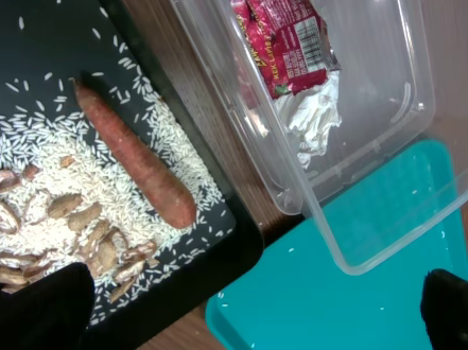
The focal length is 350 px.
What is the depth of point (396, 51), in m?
0.313
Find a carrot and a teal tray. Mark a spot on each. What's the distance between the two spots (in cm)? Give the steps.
Carrot: at (162, 187), depth ≈ 24.4 cm
Teal tray: at (296, 305), depth ≈ 37.5 cm
Offset in the image plane ≈ 17.7 cm
Depth offset = 37.5 − 24.4 = 13.1 cm
Straight-line distance = √(offset in the image plane² + depth offset²) = √(17.7² + 13.1²) = 22.0 cm
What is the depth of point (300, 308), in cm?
38.0
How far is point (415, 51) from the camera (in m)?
0.318
